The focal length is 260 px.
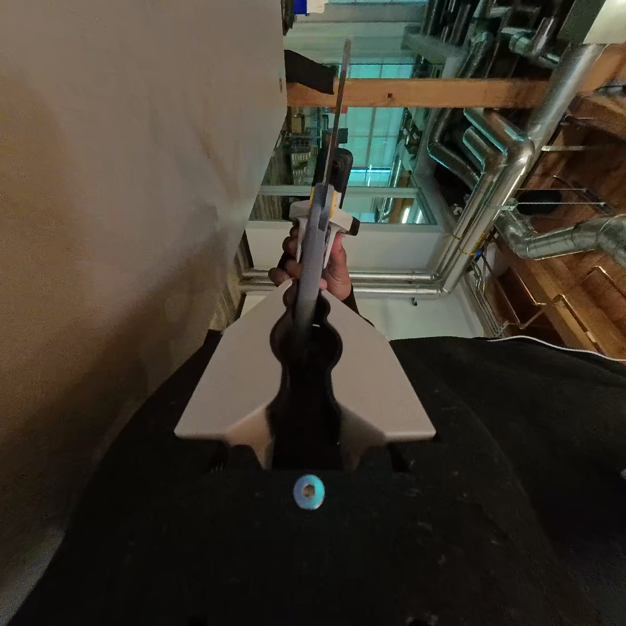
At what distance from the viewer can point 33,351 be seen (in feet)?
0.266

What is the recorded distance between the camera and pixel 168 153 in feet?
0.481

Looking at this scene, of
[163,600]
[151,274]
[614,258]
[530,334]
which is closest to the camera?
[163,600]

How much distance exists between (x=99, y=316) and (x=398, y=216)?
5.404 metres

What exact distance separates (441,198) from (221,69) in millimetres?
4146

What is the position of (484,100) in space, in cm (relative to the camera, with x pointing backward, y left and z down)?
(-232.5, -151.7, -187.7)

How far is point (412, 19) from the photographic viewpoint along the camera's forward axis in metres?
4.807

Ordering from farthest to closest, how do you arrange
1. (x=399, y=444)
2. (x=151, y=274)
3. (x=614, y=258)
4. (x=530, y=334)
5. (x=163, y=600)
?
(x=530, y=334)
(x=614, y=258)
(x=151, y=274)
(x=399, y=444)
(x=163, y=600)

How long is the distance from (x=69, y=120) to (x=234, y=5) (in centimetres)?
26.1

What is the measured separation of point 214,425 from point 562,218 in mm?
3811

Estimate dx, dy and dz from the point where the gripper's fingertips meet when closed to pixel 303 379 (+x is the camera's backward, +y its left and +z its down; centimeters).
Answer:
(-11.8, 1.0, 8.3)

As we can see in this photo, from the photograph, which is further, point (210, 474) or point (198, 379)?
point (198, 379)

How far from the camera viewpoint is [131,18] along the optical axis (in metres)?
0.116

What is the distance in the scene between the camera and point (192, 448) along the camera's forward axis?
61 mm

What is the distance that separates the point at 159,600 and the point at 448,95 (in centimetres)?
323.4

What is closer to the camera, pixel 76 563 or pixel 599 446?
pixel 76 563

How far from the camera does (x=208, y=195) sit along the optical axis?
199mm

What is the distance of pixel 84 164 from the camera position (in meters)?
0.096

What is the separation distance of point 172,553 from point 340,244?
11.67 inches

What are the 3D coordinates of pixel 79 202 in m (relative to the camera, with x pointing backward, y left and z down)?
(-0.095, 0.084, -0.040)

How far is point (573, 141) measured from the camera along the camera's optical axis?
246.4cm

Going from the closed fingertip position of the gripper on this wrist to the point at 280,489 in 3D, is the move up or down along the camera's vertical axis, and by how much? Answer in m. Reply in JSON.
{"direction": "down", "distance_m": 0.048}

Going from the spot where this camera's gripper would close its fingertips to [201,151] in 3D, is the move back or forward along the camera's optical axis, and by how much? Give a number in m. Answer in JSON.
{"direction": "forward", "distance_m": 0.033}

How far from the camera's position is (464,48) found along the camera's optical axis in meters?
3.351

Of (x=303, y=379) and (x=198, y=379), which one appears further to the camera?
(x=303, y=379)

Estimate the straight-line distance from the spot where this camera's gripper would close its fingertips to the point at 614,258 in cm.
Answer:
221.3

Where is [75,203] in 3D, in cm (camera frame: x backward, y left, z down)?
(-9.3, 8.4, -3.9)
